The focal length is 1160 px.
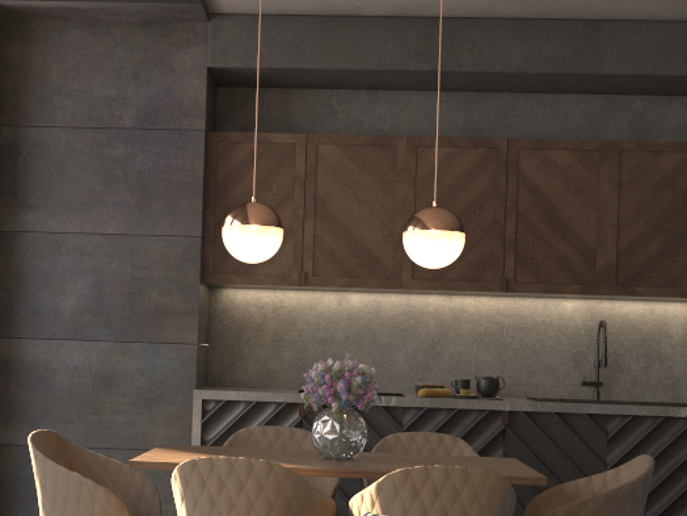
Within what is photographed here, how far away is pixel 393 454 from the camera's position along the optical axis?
471cm

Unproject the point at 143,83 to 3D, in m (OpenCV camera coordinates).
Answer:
(-1.12, -0.98, 6.54)

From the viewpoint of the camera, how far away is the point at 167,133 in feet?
21.4

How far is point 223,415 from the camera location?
6302mm

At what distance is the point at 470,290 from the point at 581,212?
0.76 meters

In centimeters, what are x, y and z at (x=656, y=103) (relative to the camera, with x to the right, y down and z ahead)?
(183, -90, 701)

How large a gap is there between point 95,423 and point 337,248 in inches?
66.3

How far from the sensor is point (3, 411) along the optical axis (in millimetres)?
6378

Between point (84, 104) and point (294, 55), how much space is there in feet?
3.97

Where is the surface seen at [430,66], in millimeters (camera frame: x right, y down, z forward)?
(477, -1052, 6540)

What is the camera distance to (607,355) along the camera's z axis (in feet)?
22.6

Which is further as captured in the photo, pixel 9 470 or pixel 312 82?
pixel 312 82

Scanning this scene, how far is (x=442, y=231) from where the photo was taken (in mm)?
4393

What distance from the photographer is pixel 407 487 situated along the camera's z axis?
142 inches

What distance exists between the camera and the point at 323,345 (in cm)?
689

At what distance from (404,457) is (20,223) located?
295 cm

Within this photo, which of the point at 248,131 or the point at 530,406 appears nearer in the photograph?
the point at 530,406

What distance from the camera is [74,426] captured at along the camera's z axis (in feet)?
20.9

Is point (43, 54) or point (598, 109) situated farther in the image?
point (598, 109)

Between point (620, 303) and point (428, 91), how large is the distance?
169 cm

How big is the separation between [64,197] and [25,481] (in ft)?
5.28
